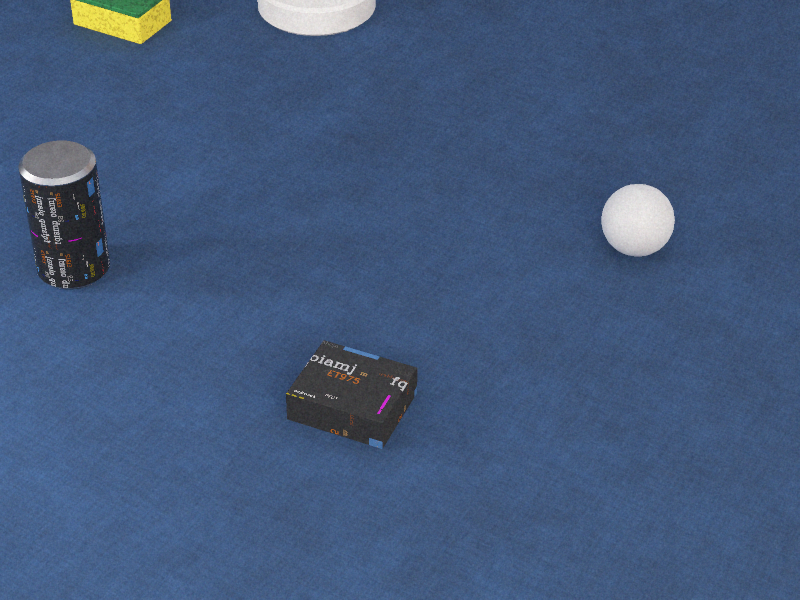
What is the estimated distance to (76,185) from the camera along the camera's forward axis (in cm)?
135.0

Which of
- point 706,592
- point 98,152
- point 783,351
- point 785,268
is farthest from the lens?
point 98,152

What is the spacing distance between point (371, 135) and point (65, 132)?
1.028ft

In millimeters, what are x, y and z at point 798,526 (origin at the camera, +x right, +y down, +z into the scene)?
(305, 174, 1209)

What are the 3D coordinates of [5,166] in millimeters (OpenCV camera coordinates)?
(-392, -133, 1567)

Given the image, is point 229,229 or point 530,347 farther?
point 229,229

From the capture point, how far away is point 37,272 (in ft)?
4.684

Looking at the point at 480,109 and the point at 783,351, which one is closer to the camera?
the point at 783,351

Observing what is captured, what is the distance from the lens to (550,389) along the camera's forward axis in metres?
1.325

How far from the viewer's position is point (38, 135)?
1610 mm

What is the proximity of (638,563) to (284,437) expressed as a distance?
0.302m

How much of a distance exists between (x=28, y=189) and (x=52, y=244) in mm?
56

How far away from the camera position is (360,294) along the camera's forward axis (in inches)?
55.85

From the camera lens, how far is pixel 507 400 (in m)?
1.314

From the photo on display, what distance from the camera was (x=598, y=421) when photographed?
1296 millimetres

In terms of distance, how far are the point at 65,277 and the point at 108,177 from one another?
0.179 m

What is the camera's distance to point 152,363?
134.5cm
